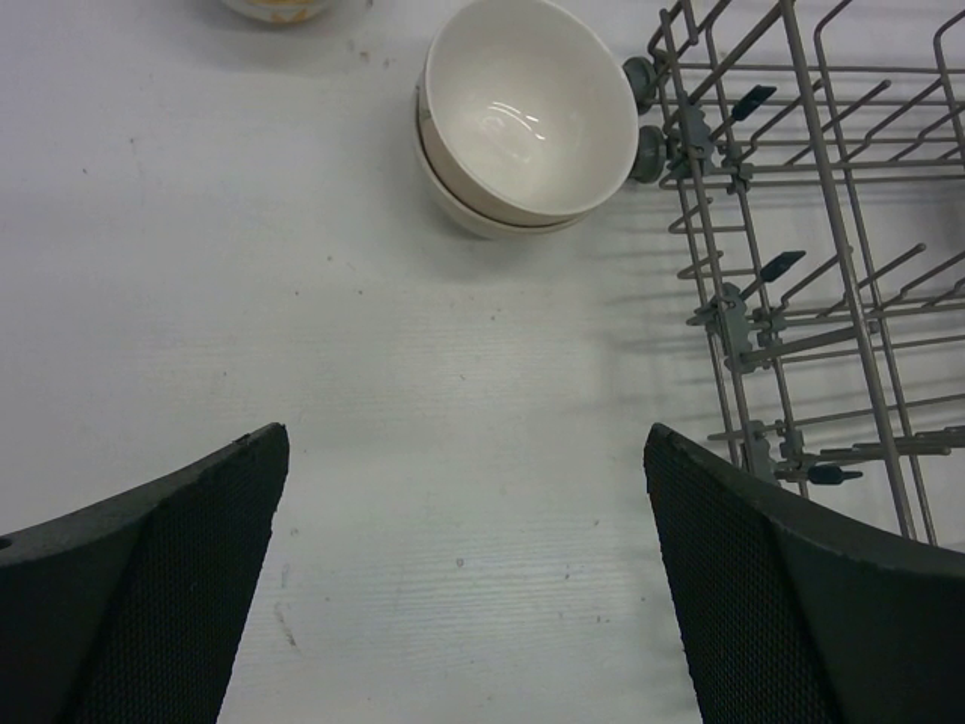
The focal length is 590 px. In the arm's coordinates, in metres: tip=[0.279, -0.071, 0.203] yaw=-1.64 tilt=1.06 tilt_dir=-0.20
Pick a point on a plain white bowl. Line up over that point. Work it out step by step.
Plain white bowl: at (471, 219)
Spot straight below the gripper: (396, 477)
Offset right in the picture: about 0.030 m
Offset up in the picture: about 0.133 m
Picture right, in the arm's axes = (cos(yaw), sin(yaw)) = (cos(-1.64), sin(-1.64)) = (-0.069, -0.998)
Picture up, in the arm's axes = (-sin(yaw), cos(yaw)) = (0.998, -0.069)
Move = offset right * picture right + offset up * picture up = 0.030 * (-0.069, -0.998) + 0.133 * (0.998, -0.069) = (0.131, -0.039) m
Target = tip + move = (0.279, -0.071) + (0.131, -0.039) = (0.410, -0.110) m
Distance to move = sqrt(0.131^2 + (-0.039)^2) = 0.137 m
Lined up already (within 0.02 m)? 0.137 >= 0.02, so no
